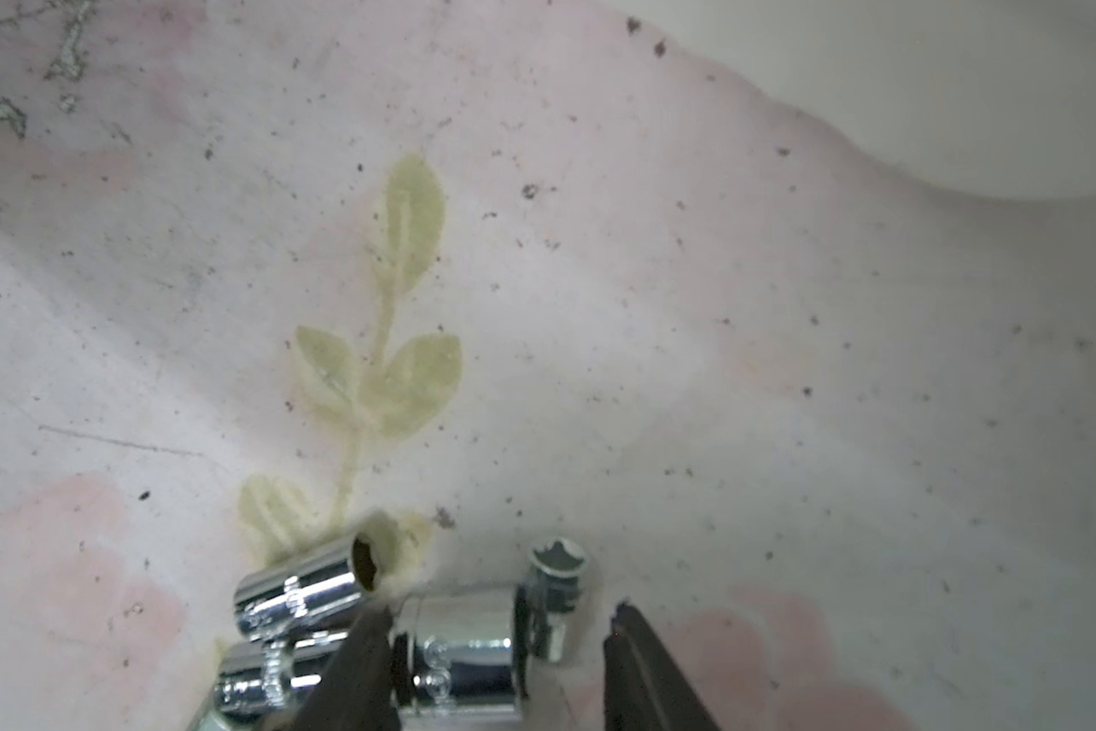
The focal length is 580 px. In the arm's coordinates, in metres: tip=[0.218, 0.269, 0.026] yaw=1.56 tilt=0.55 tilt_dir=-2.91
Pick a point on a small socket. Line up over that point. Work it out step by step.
Small socket: at (555, 592)
Going straight down, the gripper lands at: (496, 638)
Error right in the image ≈ 0.009 m
Error up in the image ≈ 0.004 m
Image right, in the arm's axes = (cos(yaw), sin(yaw)) = (cos(1.56), sin(1.56)) = (0.011, 1.000)
Image up, in the arm's axes = (-sin(yaw), cos(yaw)) = (-1.000, 0.011)
Move = error right · image right + error up · image up = 0.009 · (0.011, 1.000) + 0.004 · (-1.000, 0.011) = (-0.004, 0.009) m
Goal = tip + move = (0.218, 0.269) + (-0.004, 0.009) = (0.214, 0.278) m
Length of the move = √((-0.004)² + 0.009²) = 0.010 m
Lined up already (within 0.02 m)? 0.010 < 0.02, so yes
